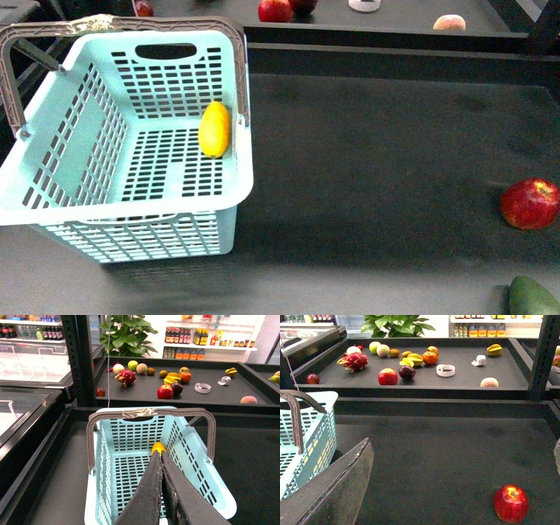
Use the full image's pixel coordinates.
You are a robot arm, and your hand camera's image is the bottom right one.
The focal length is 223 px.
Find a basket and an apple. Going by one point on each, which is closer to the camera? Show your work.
Basket: at (295, 441), depth ≈ 43.2 cm
Apple: at (511, 503), depth ≈ 48.2 cm
Compare the depths: 43.2 < 48.2
Closer to the camera: basket
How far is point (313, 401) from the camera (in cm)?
52.7
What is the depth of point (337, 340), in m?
1.492
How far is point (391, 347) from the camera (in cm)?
158.9
